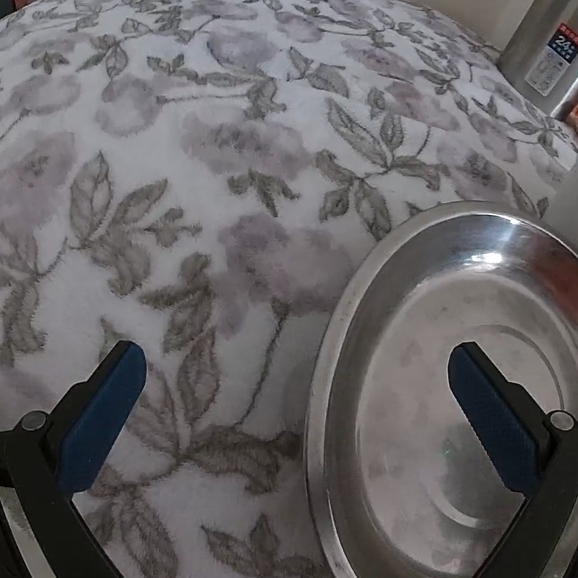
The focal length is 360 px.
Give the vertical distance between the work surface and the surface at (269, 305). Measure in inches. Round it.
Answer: It's 0 inches up.
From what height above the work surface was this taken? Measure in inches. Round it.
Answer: The camera is at 6 inches.
